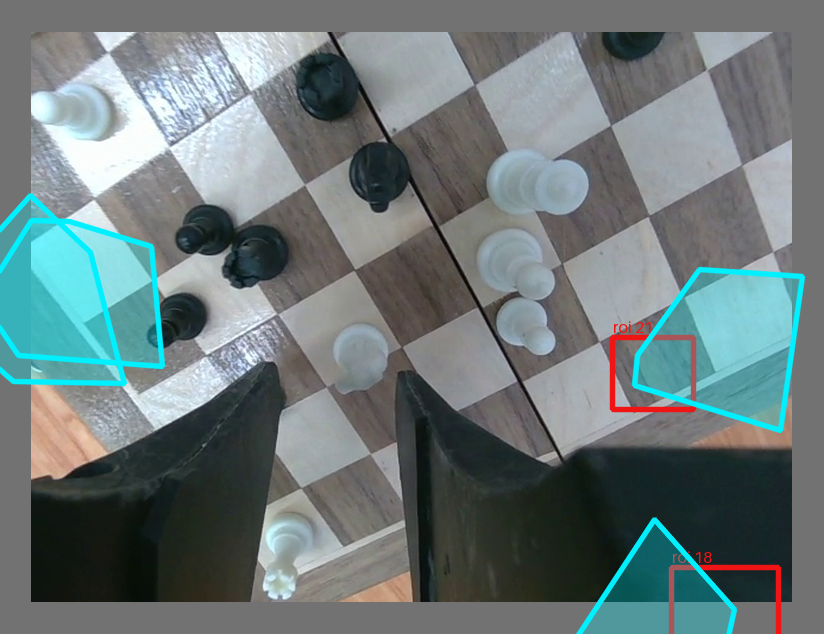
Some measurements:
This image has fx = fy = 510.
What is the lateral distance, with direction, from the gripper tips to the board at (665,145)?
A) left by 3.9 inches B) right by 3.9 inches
B
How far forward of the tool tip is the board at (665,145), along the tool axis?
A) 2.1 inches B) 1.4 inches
A
